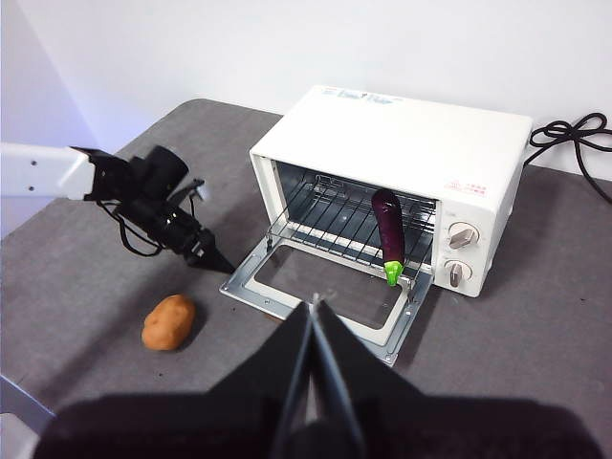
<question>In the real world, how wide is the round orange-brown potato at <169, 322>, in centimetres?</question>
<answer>Best guess: 6.6 cm.</answer>
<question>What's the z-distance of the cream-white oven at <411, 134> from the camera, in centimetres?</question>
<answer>I'd say 62.7 cm.</answer>
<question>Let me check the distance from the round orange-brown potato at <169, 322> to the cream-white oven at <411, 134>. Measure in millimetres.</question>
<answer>~448 mm</answer>
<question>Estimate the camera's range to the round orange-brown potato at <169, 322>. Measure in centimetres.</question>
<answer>63.4 cm.</answer>
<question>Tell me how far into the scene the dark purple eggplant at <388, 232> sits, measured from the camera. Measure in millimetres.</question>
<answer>About 610 mm from the camera.</answer>
